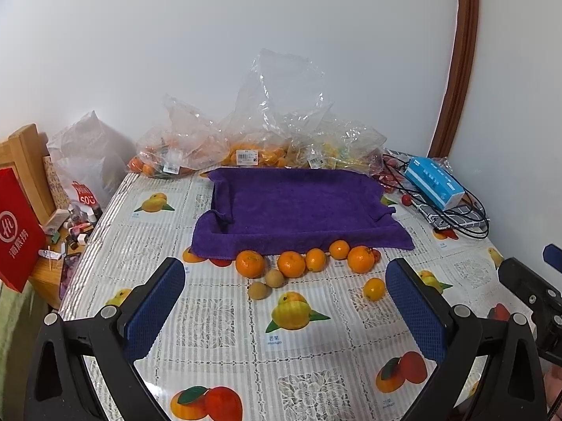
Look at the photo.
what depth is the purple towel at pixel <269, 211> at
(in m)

0.463 m

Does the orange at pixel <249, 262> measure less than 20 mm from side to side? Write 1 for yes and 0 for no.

0

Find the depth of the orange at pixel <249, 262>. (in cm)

32.7 cm

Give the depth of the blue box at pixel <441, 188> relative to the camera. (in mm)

495 mm

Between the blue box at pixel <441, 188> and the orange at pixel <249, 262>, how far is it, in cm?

47.0 cm

